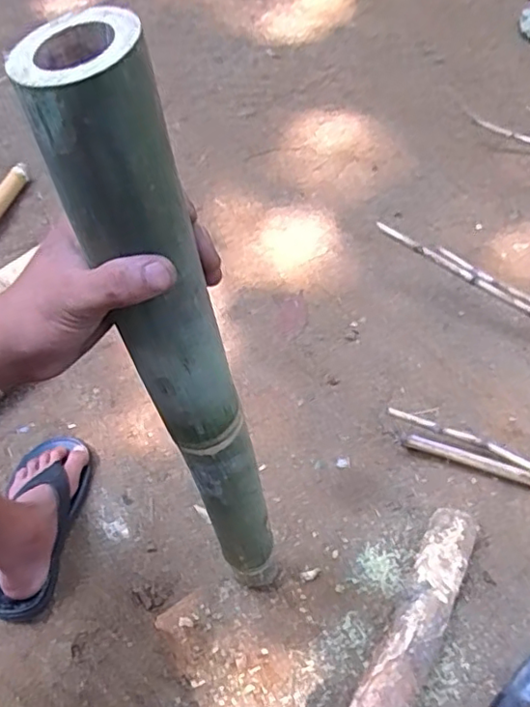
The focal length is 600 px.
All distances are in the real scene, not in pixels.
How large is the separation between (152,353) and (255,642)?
51.6 centimetres

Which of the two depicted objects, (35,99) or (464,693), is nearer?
(35,99)

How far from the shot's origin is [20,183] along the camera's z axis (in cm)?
129.1

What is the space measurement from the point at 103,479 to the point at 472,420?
58.0cm

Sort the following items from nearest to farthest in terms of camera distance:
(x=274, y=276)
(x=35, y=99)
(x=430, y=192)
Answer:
(x=35, y=99) < (x=274, y=276) < (x=430, y=192)

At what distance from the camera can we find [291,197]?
134.0cm

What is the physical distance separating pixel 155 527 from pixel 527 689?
0.521 meters

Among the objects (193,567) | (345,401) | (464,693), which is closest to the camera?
(464,693)

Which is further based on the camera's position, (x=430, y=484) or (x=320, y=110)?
(x=320, y=110)

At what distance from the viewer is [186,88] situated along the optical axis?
1509mm

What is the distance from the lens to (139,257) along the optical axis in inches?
12.71

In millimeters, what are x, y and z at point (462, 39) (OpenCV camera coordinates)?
(462, -708, 1673)

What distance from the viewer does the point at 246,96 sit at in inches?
59.82

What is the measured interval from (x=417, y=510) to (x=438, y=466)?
7.8cm

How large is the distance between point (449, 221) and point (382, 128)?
1.025 feet

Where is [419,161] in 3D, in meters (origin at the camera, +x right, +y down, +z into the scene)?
(0.315, -0.370, 1.400)

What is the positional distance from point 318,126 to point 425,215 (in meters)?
0.338

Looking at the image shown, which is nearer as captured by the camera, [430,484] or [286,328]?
[430,484]

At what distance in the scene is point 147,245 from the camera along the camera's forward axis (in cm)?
32.7

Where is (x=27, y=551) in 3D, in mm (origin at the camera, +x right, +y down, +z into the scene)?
(-290, 245, 680)

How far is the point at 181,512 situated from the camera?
0.836 metres

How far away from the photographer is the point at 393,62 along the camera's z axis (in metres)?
1.626

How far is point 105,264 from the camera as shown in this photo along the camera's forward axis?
0.326 metres
